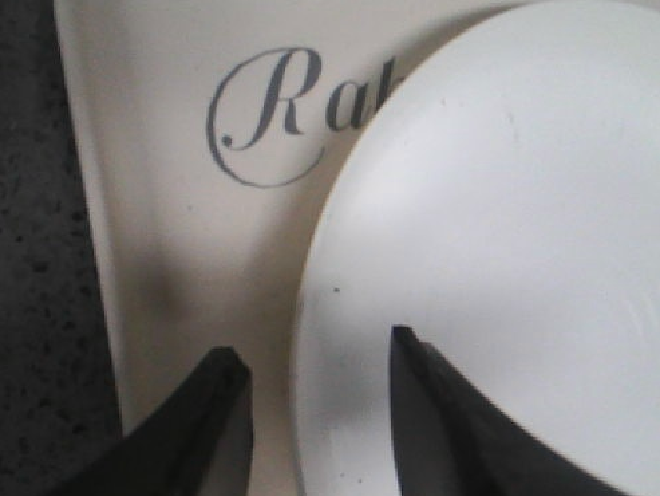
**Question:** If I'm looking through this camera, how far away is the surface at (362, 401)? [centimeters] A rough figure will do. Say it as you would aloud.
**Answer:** sixteen centimetres

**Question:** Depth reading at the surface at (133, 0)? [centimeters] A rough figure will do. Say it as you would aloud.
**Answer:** fourteen centimetres

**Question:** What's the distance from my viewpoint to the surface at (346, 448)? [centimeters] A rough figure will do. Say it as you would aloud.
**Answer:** sixteen centimetres

